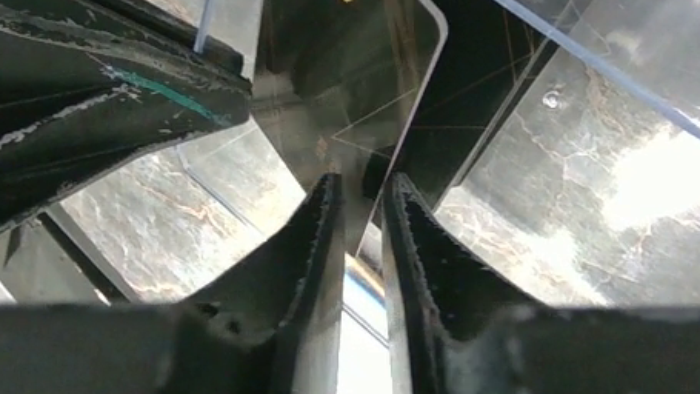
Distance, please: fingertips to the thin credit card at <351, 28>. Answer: 35 millimetres.
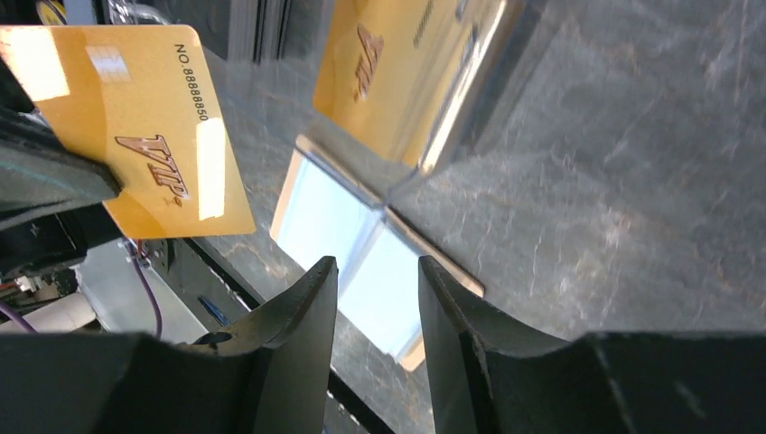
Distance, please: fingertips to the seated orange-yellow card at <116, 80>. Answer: 103 millimetres.
